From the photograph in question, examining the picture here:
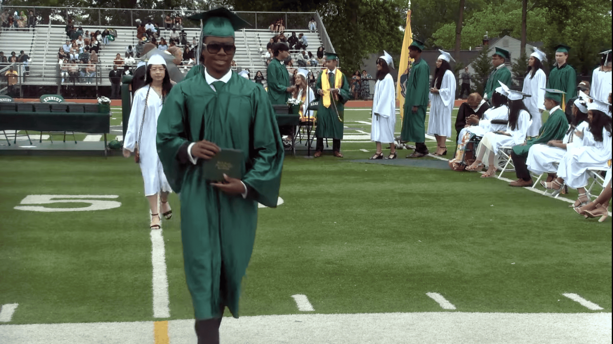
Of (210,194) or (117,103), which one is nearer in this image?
(210,194)

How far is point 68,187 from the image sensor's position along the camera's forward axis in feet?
39.5

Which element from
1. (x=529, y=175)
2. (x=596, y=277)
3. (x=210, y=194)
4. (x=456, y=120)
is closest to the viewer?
(x=210, y=194)

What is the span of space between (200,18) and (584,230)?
5.88 meters

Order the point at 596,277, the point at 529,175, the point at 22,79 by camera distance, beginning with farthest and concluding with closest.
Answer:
the point at 22,79, the point at 529,175, the point at 596,277

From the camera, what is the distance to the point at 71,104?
15773 millimetres

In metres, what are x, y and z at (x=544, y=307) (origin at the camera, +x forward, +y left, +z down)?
(6.01, -1.71, 0.97)

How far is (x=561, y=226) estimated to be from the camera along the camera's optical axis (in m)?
9.28

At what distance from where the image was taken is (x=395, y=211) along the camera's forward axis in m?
10.2

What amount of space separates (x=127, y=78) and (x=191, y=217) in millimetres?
10630

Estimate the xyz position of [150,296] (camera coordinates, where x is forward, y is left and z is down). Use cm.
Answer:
(630, 117, 93)

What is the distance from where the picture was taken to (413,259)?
7.59 meters

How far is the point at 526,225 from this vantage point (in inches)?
370

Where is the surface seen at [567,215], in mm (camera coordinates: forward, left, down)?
(10008, -3107, 519)

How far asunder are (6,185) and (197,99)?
861 centimetres

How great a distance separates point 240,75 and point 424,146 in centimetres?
1185

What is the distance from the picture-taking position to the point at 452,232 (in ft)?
29.2

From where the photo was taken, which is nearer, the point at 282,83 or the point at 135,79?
the point at 135,79

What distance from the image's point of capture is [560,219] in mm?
9727

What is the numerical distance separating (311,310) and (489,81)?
11.0 m

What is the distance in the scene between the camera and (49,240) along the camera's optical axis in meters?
8.35

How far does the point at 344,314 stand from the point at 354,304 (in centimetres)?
35

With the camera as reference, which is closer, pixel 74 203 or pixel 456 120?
pixel 74 203
